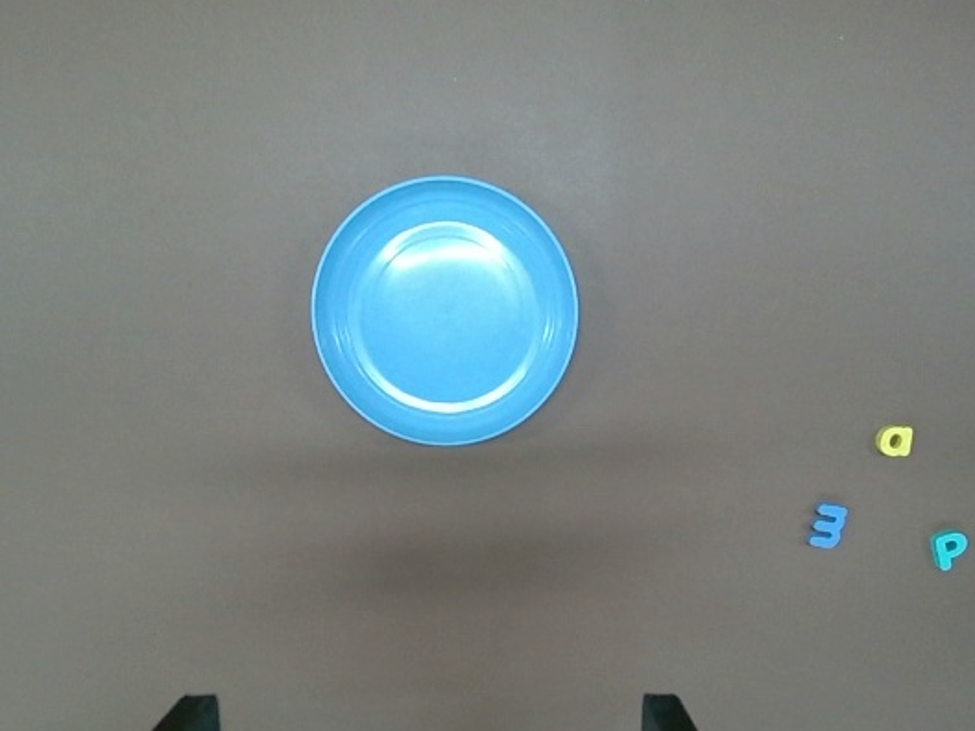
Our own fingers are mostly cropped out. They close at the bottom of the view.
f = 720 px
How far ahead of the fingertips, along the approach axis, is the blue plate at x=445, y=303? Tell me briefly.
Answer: Close to 395 millimeters.
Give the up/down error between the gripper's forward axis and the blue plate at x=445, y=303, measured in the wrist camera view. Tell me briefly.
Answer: Approximately 132 millimeters up.
